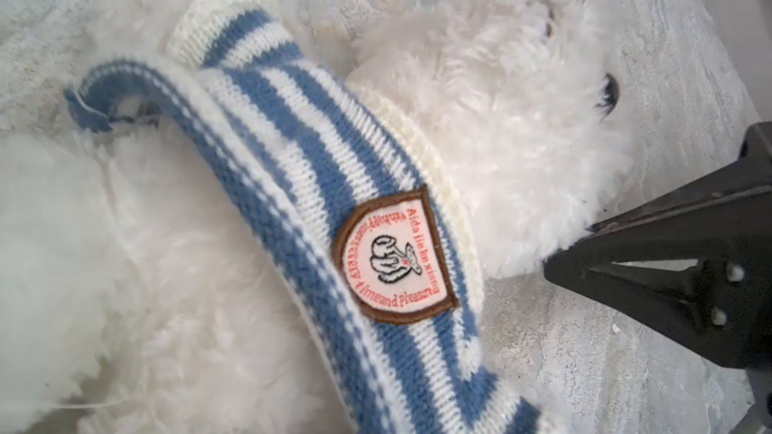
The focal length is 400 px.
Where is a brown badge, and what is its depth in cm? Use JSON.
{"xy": [386, 246], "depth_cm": 10.4}
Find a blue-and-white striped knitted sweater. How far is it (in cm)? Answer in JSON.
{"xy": [306, 149], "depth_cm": 10.3}
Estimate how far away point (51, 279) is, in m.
0.093
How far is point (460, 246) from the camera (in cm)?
11.8
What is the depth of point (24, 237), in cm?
9.1
